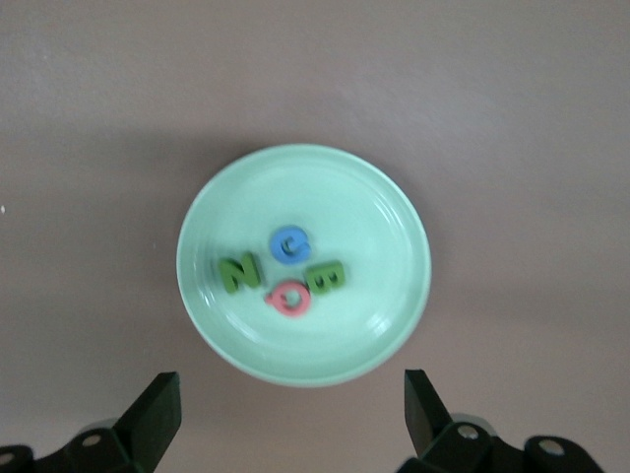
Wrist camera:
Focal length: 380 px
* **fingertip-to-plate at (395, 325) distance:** 16.8 cm
